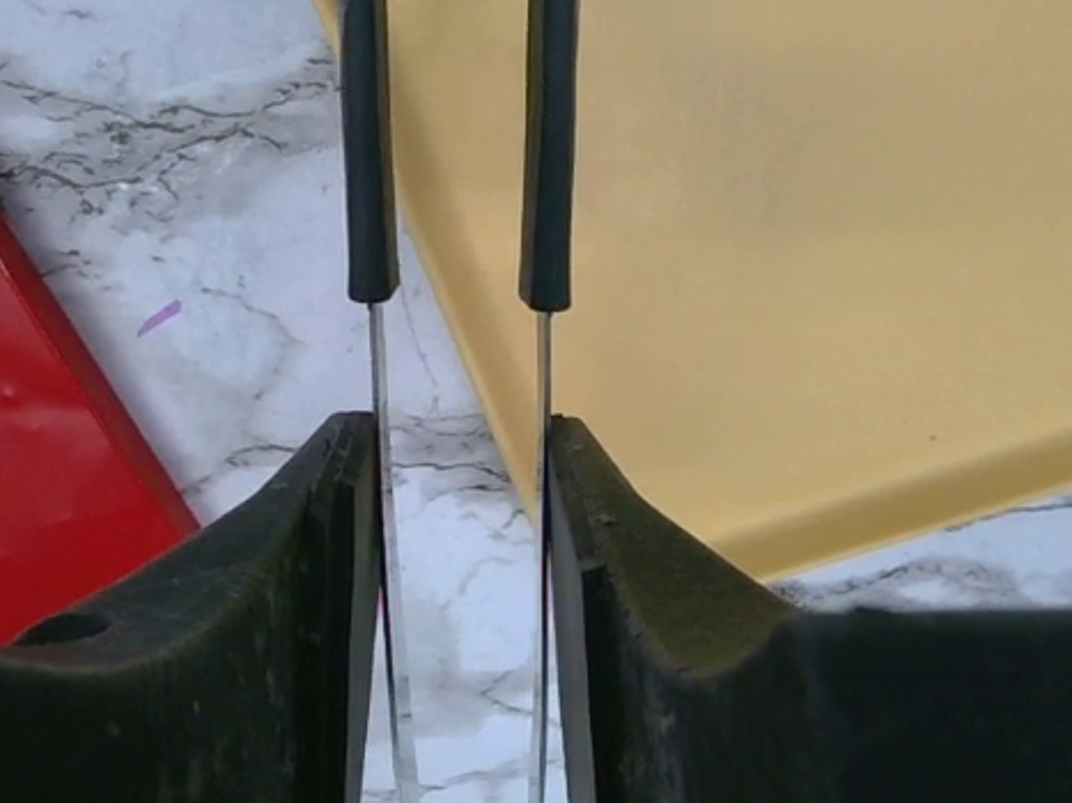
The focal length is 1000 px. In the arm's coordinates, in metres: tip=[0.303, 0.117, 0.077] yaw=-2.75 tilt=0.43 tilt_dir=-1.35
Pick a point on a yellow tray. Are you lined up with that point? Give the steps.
Yellow tray: pixel (956, 290)
Where the gripper would land: (453, 284)
Offset right in the image ~ 0.110 m
Offset up in the image ~ -0.010 m
Image right, in the arm's axes = (cos(yaw), sin(yaw)) = (cos(-2.75), sin(-2.75)) = (-0.924, -0.382)
Image up, in the arm's axes = (-sin(yaw), cos(yaw)) = (0.382, -0.924)
Move = offset right * image right + offset up * image up = 0.110 * (-0.924, -0.382) + (-0.010) * (0.382, -0.924) = (-0.105, -0.033) m
New position = tip + move = (0.303, 0.117) + (-0.105, -0.033) = (0.198, 0.084) m
Distance to move = sqrt((-0.105)**2 + (-0.033)**2) = 0.110 m
Lined up (within 0.02 m)? 0.110 >= 0.02, so no
